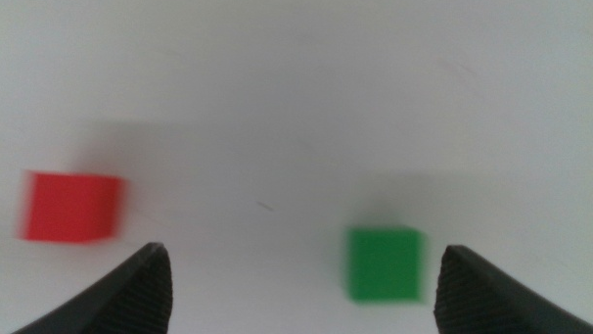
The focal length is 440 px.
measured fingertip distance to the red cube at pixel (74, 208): 21.9 centimeters.
